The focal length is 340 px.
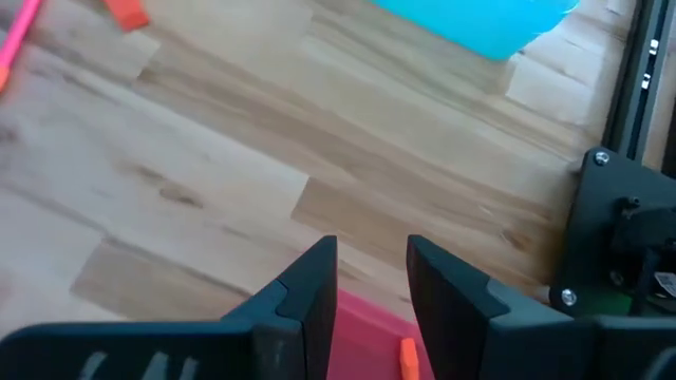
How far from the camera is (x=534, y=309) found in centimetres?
6.3

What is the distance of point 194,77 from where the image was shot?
0.823ft

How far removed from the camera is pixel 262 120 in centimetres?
25.0

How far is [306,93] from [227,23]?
0.085m

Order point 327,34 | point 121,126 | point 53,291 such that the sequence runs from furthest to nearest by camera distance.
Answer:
1. point 327,34
2. point 121,126
3. point 53,291

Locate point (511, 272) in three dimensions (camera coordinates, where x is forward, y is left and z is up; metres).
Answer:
(0.246, -0.121, -0.059)

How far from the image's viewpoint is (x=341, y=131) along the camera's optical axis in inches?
10.06

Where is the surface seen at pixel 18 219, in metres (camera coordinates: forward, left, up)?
(0.213, 0.206, -0.018)

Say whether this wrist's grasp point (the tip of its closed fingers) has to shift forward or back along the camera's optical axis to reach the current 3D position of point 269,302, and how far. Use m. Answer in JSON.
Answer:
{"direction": "back", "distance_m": 0.045}

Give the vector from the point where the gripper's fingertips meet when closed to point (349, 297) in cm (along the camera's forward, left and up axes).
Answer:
(11.8, 0.8, -5.2)

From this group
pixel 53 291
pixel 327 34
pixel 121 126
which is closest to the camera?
pixel 53 291

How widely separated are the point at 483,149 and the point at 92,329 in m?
0.273

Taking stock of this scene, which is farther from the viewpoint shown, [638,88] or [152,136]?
[638,88]

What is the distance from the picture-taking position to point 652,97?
0.275 m

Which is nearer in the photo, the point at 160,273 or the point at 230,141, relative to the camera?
the point at 160,273

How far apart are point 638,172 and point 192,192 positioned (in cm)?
31.8

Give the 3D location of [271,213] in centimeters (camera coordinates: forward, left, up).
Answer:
(23.5, 5.0, -1.6)

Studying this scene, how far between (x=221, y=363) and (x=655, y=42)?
0.406m

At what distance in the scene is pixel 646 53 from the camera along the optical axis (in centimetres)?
28.7

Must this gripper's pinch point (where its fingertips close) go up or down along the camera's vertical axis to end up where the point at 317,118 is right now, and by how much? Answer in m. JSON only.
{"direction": "up", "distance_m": 0.073}

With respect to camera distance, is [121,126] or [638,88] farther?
[638,88]

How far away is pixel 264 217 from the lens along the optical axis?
0.233 meters

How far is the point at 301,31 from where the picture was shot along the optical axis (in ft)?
0.893

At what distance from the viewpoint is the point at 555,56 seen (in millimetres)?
297

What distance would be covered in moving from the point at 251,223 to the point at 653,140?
331 millimetres

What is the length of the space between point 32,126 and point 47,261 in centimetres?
9.3

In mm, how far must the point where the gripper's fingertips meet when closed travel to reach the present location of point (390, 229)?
135
